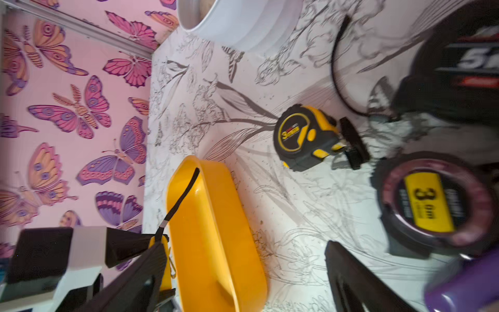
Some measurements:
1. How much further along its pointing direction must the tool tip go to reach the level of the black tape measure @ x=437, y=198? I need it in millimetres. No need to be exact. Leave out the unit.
24
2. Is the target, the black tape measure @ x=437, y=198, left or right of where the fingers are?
right
